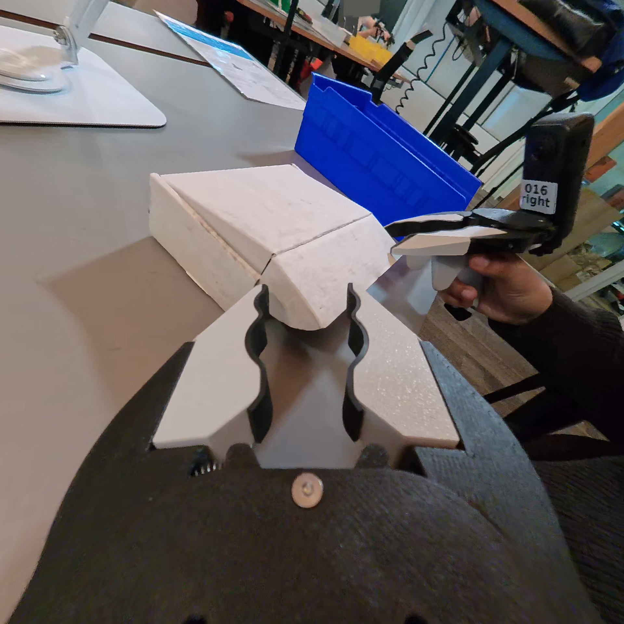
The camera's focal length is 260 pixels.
Prompt: Range to the printed sheet @ (233, 60)?
[a] 22.9 inches
[b] 15.7 inches
[c] 10.8 inches
[d] 33.5 inches
Response: a

Prompt: Range to the white mailer box @ (263, 209)?
[a] 3.5 inches
[b] 2.4 inches
[c] 7.3 inches
[d] 5.1 inches
Response: c

Prompt: Range to the blue bin @ (381, 152)?
[a] 20.6 inches
[b] 10.0 inches
[c] 29.7 inches
[d] 14.4 inches
Response: d

Prompt: Range to point (253, 32)?
[a] 83.3 inches
[b] 133.1 inches
Response: a

